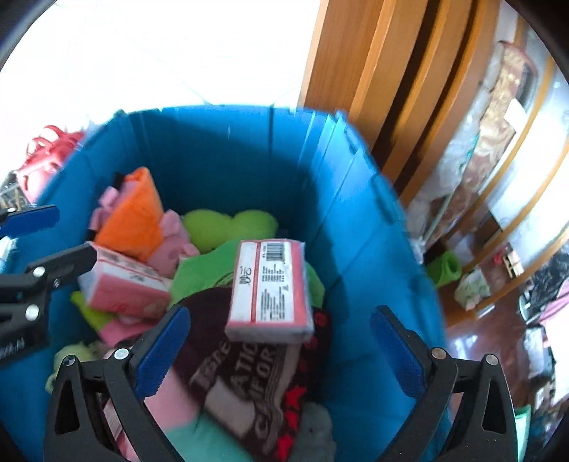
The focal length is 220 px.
Between pixel (x=460, y=278) and the dark printed cloth at (x=248, y=372), the greater distance from the camera belongs to pixel (x=460, y=278).
Between pixel (x=397, y=189) and the green cloth at (x=199, y=269), the greater distance from the camera belongs to pixel (x=397, y=189).
Between pixel (x=186, y=133) and pixel (x=298, y=176), the greater distance from the camera belongs to pixel (x=298, y=176).
Between pixel (x=160, y=191) and pixel (x=322, y=288), the greater distance from the camera belongs to pixel (x=160, y=191).
